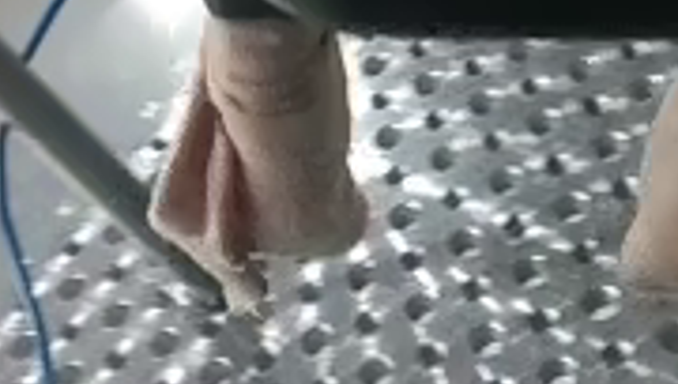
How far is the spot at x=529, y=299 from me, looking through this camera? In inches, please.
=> The depth is 10.6 inches.
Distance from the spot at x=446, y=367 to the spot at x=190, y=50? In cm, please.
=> Roughly 15.1 centimeters in a straight line.
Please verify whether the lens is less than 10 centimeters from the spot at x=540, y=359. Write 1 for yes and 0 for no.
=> 0
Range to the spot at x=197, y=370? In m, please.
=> Roughly 0.296 meters from the viewpoint.
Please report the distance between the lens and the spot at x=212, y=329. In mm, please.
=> I'd say 305 millimeters.
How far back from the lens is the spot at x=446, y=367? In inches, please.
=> Roughly 10.6 inches.
